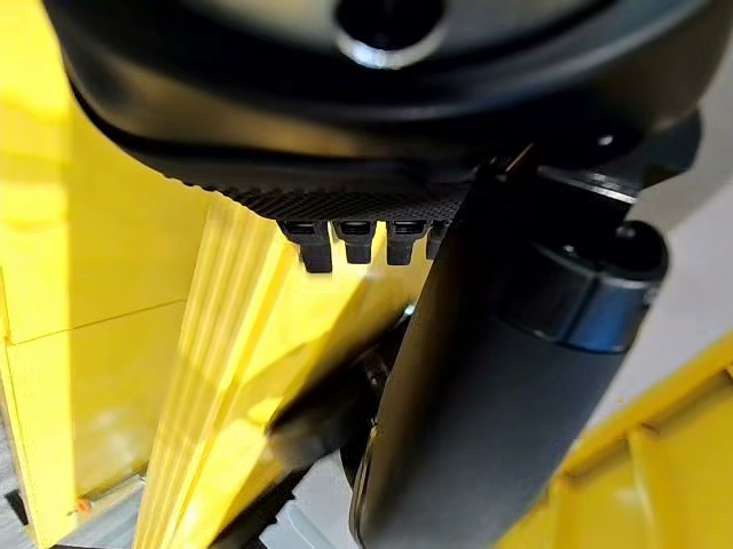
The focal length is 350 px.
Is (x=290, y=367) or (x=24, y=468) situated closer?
(x=290, y=367)

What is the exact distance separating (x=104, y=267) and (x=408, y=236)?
56.4 cm

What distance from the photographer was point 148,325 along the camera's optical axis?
645 mm

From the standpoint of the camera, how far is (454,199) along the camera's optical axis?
3.05 inches

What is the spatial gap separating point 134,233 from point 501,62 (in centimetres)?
60.5

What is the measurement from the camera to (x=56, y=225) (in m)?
0.426

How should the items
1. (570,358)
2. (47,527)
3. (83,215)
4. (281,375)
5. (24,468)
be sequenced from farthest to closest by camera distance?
(47,527) → (24,468) → (83,215) → (281,375) → (570,358)

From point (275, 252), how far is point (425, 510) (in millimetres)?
119

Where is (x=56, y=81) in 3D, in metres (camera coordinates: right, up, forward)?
(-0.324, 0.207, 0.340)

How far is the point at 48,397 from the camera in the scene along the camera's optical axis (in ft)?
1.912

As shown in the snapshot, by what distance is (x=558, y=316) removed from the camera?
0.153 feet

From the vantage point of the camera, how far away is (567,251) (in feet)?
0.151

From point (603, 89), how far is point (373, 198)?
47 mm

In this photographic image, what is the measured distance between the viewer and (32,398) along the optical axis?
0.558 meters

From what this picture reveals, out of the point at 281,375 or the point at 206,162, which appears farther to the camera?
the point at 281,375

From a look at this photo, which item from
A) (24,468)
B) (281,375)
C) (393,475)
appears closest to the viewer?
(393,475)

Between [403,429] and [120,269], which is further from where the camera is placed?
[120,269]

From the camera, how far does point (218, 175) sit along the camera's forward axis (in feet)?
0.212

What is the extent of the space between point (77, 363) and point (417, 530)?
2.393 ft

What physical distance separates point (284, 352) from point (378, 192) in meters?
0.188

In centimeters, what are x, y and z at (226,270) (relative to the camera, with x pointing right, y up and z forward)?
(-7.6, 0.9, 17.0)

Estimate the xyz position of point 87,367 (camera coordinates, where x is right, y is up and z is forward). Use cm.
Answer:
(-51.0, -13.6, 60.4)

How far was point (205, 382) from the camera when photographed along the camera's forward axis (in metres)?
0.221
